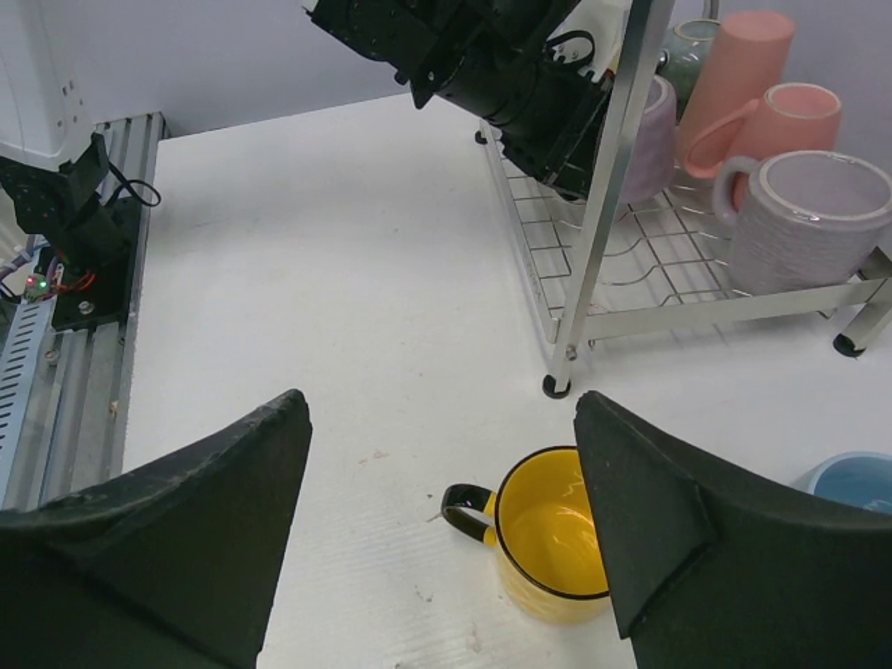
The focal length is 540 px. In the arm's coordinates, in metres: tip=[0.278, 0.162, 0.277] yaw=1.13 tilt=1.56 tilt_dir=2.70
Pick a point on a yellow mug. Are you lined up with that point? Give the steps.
Yellow mug: at (544, 537)
Spot straight below the gripper: (465, 618)
Gap right in the picture ≈ 0.056 m
Gap up in the picture ≈ 0.051 m
Picture right, in the arm's axes = (cos(yaw), sin(yaw)) = (cos(1.13), sin(1.13)) = (0.427, 0.904)
Picture up, in the arm's axes = (-sin(yaw), cos(yaw)) = (-0.904, 0.427)
Move = gap right × picture right + gap up × picture up = 0.056 × (0.427, 0.904) + 0.051 × (-0.904, 0.427) = (-0.022, 0.072) m
Goal = tip + move = (0.278, 0.162) + (-0.022, 0.072) = (0.256, 0.234) m
Distance to move = √((-0.022)² + 0.072²) = 0.075 m
Lined up (within 0.02 m)? 0.075 ≥ 0.02, so no
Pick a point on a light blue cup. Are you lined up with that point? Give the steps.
Light blue cup: at (856, 480)
Spot straight below the gripper: (465, 618)
Gap right in the picture ≈ 0.242 m
Gap up in the picture ≈ 0.060 m
Picture right, in the arm's axes = (cos(yaw), sin(yaw)) = (cos(1.13), sin(1.13)) = (0.427, 0.904)
Picture up, in the arm's axes = (-sin(yaw), cos(yaw)) = (-0.904, 0.427)
Move = gap right × picture right + gap up × picture up = 0.242 × (0.427, 0.904) + 0.060 × (-0.904, 0.427) = (0.049, 0.244) m
Goal = tip + move = (0.278, 0.162) + (0.049, 0.244) = (0.327, 0.406) m
Distance to move = √(0.049² + 0.244²) = 0.249 m
Lined up (within 0.02 m)? 0.249 ≥ 0.02, so no
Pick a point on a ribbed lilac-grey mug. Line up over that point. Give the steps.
Ribbed lilac-grey mug: at (816, 212)
Spot straight below the gripper: (465, 618)
Gap right in the picture ≈ 0.253 m
Gap up in the picture ≈ 0.227 m
Picture right, in the arm's axes = (cos(yaw), sin(yaw)) = (cos(1.13), sin(1.13)) = (0.427, 0.904)
Picture up, in the arm's axes = (-sin(yaw), cos(yaw)) = (-0.904, 0.427)
Move = gap right × picture right + gap up × picture up = 0.253 × (0.427, 0.904) + 0.227 × (-0.904, 0.427) = (-0.097, 0.326) m
Goal = tip + move = (0.278, 0.162) + (-0.097, 0.326) = (0.181, 0.488) m
Distance to move = √((-0.097)² + 0.326²) = 0.340 m
Lined up before the move (within 0.02 m)? 0.340 ≥ 0.02, so no
